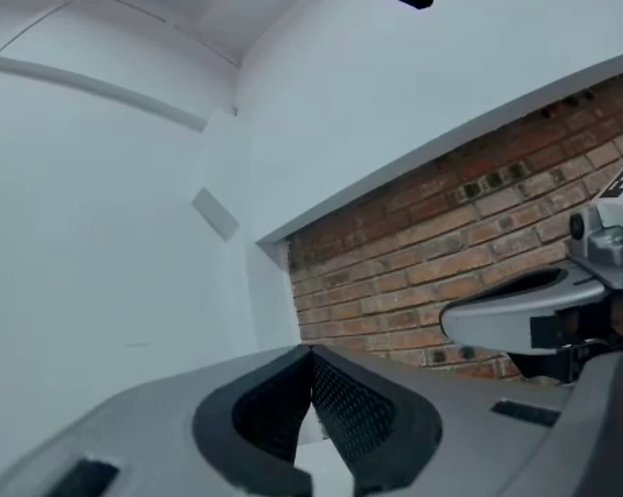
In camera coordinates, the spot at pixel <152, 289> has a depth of 605mm.
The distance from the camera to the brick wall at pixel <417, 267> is 556mm.
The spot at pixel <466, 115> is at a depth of 363mm.
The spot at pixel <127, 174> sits 630mm from the camera.
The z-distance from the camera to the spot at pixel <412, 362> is 524mm.
